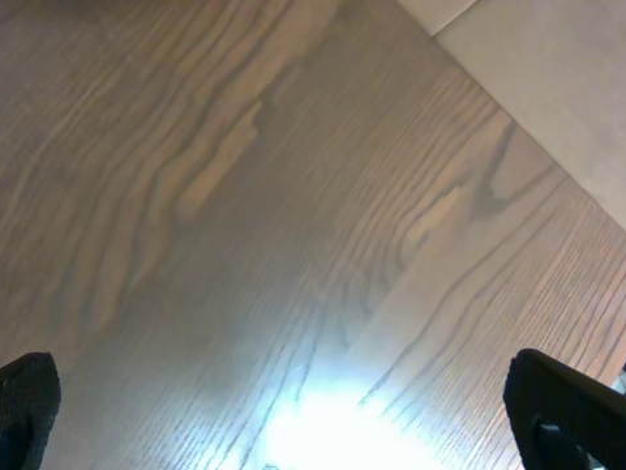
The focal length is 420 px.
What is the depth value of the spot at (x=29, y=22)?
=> About 12 inches.
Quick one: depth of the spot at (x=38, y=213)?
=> About 12 inches.
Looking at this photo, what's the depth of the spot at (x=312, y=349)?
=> About 15 inches.
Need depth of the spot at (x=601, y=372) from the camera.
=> About 18 inches.
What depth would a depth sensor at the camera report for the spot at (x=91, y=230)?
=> About 13 inches.
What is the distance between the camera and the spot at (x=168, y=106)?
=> About 13 inches.
